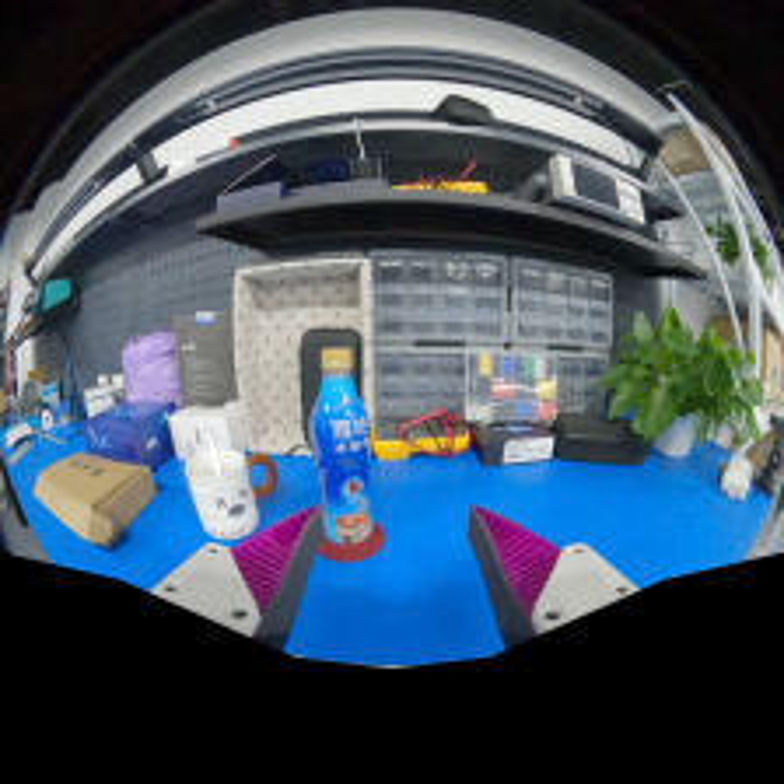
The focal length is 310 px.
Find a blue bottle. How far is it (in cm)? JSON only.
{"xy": [337, 418], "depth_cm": 34.7}
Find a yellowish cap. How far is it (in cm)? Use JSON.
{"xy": [330, 358], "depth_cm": 34.5}
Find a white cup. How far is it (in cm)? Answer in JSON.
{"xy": [225, 509], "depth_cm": 36.1}
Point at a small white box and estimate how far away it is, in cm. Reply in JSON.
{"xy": [190, 428], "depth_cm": 60.6}
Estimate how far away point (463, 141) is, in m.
0.585
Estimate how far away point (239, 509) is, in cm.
37.7
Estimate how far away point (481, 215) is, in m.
0.567
